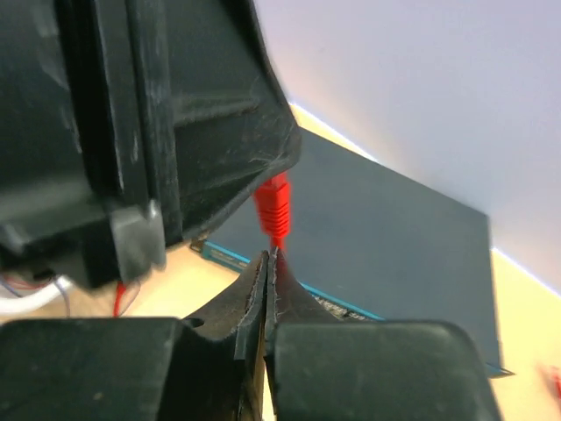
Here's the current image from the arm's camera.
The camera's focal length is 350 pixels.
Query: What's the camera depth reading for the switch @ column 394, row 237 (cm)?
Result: 53.4
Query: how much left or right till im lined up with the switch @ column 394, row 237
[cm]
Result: right 18.0
